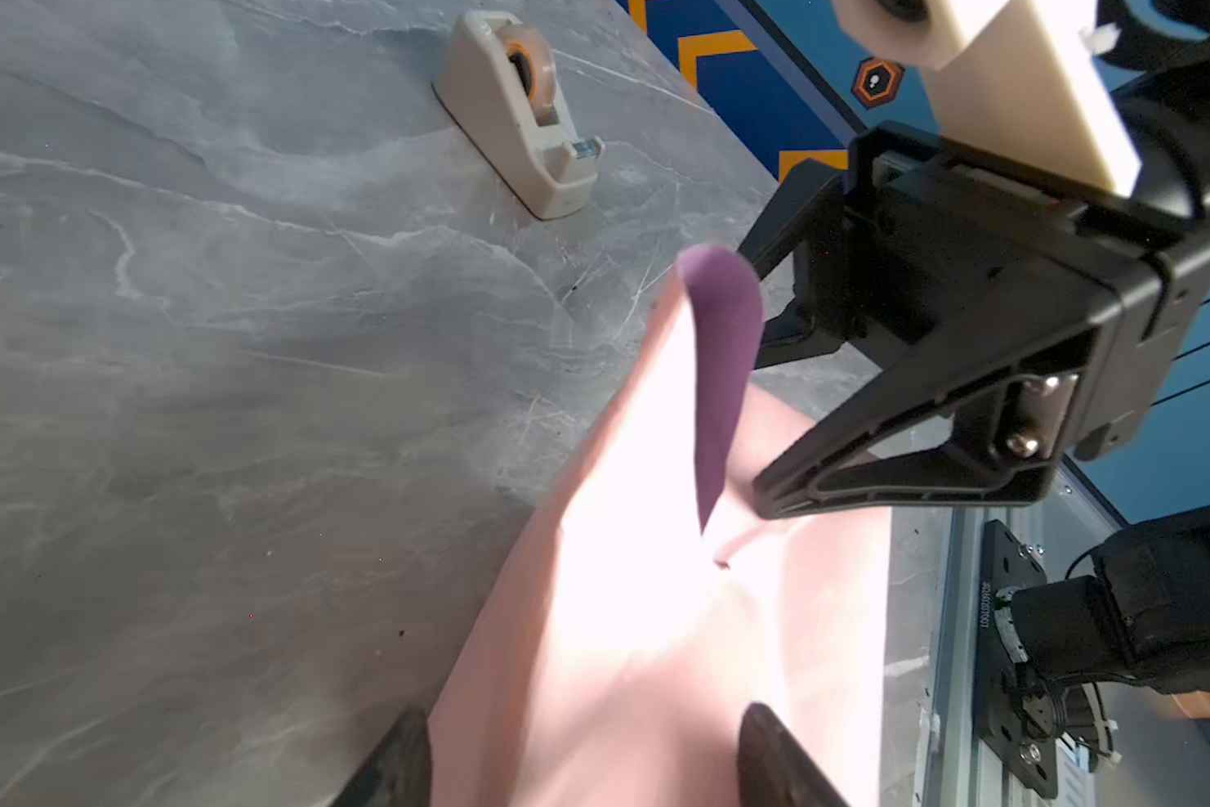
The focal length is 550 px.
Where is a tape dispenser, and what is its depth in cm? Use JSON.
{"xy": [520, 112], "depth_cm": 33.4}
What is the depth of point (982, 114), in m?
0.144
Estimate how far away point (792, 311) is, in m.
0.210
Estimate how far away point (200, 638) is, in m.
0.180
